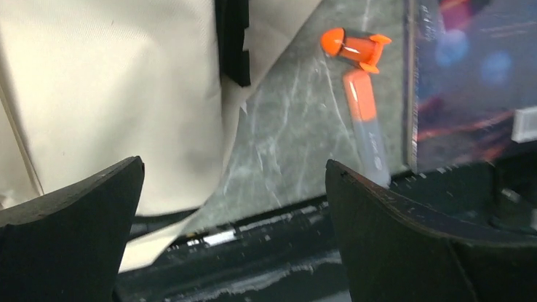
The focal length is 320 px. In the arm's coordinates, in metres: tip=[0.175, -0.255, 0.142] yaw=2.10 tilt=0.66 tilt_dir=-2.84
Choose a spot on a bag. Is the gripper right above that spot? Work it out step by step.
Bag: at (115, 47)
Spot straight below the gripper: (214, 112)
Gap right in the image ~ -0.060 m
Gap up in the image ~ 0.055 m
Image right, in the arm's axes = (cos(yaw), sin(yaw)) = (cos(2.10), sin(2.10)) = (-0.505, 0.863)
Image up, in the arm's axes = (-sin(yaw), cos(yaw)) = (-0.863, -0.505)
Move = gap right * image right + gap up * image up = -0.060 * (-0.505, 0.863) + 0.055 * (-0.863, -0.505) = (-0.017, -0.080) m
Target = tip + move = (0.175, -0.255) + (-0.017, -0.080) = (0.158, -0.335) m
Length of the move = sqrt((-0.017)**2 + (-0.080)**2) = 0.082 m
Lined up (within 0.02 m)? 0.082 >= 0.02, so no
